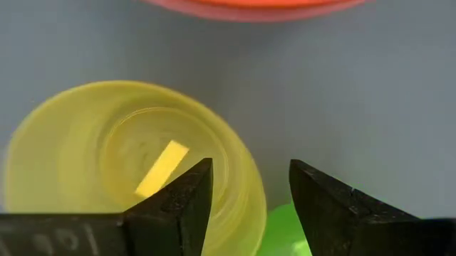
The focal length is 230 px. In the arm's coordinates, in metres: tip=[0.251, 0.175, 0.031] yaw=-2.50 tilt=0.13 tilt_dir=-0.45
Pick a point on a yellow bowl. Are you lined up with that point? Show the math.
Yellow bowl: pixel (125, 156)
Where the gripper would land: (249, 144)
Gap right in the picture ~ -0.078 m
Gap up in the picture ~ -0.008 m
Picture right, in the arm's axes = (cos(yaw), sin(yaw)) = (cos(-2.50), sin(-2.50)) = (-0.801, -0.598)
Picture up, in the arm's axes = (-sin(yaw), cos(yaw)) = (0.598, -0.801)
Move = gap right * picture right + gap up * picture up = -0.078 * (-0.801, -0.598) + (-0.008) * (0.598, -0.801) = (0.058, 0.053) m
Goal = tip + move = (0.251, 0.175) + (0.058, 0.053) = (0.309, 0.228) m
Distance to move = sqrt(0.058**2 + 0.053**2) = 0.079 m
Lined up (within 0.02 m)? 0.079 >= 0.02, so no
